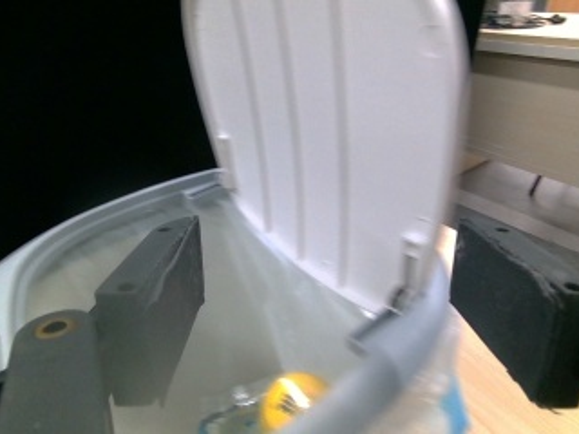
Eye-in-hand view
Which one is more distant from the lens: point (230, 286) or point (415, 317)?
point (230, 286)
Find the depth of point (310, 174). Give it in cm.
19.6
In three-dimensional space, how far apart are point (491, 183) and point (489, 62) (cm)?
68.9
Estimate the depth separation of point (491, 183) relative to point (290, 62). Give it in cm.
186.8
